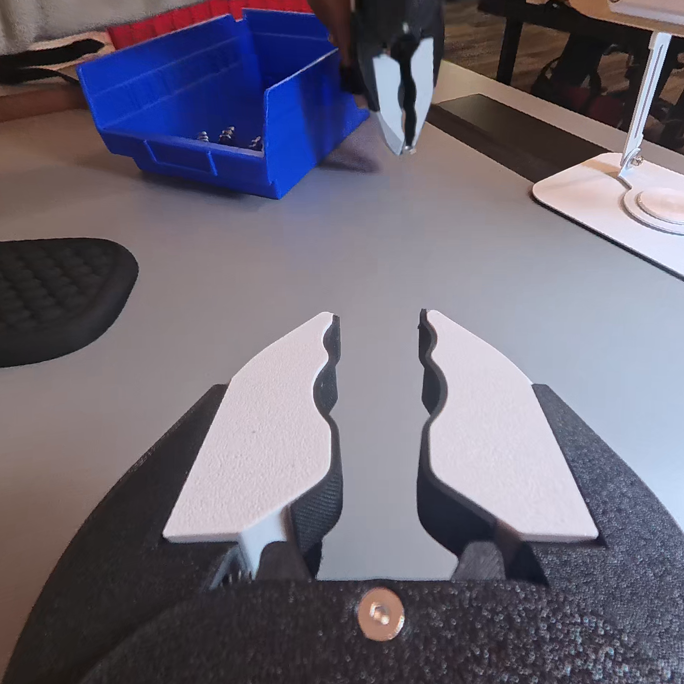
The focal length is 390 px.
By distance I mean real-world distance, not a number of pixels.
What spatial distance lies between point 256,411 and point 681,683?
0.259ft

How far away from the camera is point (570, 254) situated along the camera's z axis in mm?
322

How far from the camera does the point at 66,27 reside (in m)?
0.320

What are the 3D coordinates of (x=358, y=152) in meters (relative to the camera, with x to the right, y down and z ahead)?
(0.022, -0.233, 0.478)

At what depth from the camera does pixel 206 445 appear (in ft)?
0.267

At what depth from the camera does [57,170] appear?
0.483 m

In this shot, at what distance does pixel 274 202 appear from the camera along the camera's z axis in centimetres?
41.0

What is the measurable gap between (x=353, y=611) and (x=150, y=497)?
0.042 metres

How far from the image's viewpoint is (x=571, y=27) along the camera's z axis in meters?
1.503

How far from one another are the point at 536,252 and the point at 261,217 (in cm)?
26.2

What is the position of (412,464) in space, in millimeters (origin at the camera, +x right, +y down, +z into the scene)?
(40, 68, 215)

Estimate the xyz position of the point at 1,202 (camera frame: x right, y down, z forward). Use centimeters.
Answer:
(-34.8, -14.4, 44.1)

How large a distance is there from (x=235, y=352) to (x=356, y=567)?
160mm

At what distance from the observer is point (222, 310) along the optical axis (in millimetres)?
309

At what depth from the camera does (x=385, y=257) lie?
0.338 metres

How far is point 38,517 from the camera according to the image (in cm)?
21.7

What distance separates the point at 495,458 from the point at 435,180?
40.7 centimetres

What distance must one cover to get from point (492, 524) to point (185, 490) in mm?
53
